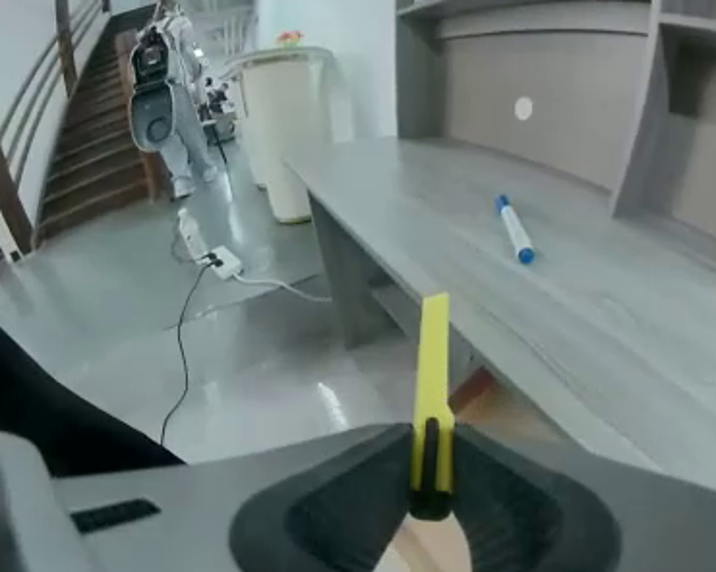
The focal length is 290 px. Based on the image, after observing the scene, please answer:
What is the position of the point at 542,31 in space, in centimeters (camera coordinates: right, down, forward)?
(31.2, -49.1, 36.6)

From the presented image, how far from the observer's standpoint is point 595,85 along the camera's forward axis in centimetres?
32.4

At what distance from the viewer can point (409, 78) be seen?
0.661 meters

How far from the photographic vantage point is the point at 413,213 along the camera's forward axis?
34.2 centimetres

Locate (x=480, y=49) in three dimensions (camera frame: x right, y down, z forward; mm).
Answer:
(249, -556, 519)

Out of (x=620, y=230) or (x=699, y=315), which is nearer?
(x=699, y=315)

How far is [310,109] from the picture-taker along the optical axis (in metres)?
1.201

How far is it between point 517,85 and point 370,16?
0.837m

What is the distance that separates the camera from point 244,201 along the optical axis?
1850 millimetres

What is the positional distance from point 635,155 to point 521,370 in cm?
34.6

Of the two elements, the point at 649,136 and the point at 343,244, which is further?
the point at 343,244

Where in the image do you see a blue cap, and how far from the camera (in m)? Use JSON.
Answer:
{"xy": [504, 203], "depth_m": 0.318}

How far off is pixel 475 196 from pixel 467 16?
0.518m

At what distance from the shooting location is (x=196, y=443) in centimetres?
93.3

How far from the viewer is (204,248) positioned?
1.219m

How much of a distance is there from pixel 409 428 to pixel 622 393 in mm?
130

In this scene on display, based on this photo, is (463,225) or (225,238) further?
(225,238)

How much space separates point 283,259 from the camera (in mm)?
1171
